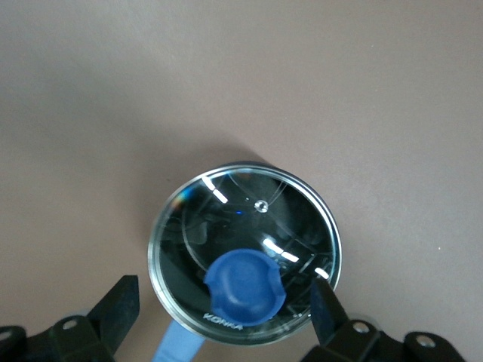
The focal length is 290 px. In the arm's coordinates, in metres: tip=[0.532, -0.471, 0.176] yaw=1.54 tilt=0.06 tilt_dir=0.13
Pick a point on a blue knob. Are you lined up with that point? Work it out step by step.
Blue knob: pixel (243, 286)
Going straight down, the gripper lands at: (229, 258)
Offset right in the picture ≈ 0.010 m
Offset up in the picture ≈ -0.022 m
Picture right, in the arm's axes = (cos(yaw), sin(yaw)) = (cos(1.54), sin(1.54)) = (0.031, 1.000)
Picture up, in the arm's axes = (-sin(yaw), cos(yaw)) = (-1.000, 0.031)
Move = offset right · picture right + offset up · picture up = 0.010 · (0.031, 1.000) + (-0.022) · (-1.000, 0.031) = (0.022, 0.009) m
Goal = tip + move = (0.532, -0.471) + (0.022, 0.009) = (0.554, -0.462) m
Distance to move = √(0.022² + 0.009²) = 0.024 m
Lined up (within 0.02 m)? 0.024 ≥ 0.02, so no
